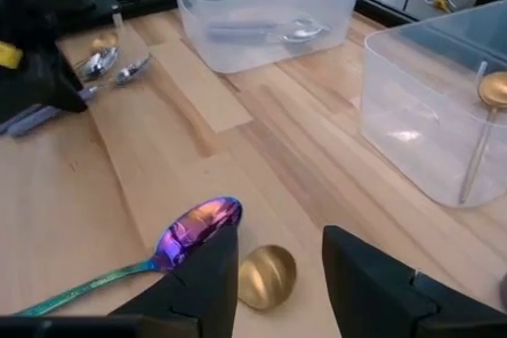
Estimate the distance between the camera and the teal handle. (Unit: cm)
23.2

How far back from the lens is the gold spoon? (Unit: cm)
21.5

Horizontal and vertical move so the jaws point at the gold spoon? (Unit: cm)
left: 0.1, then down: 7.5

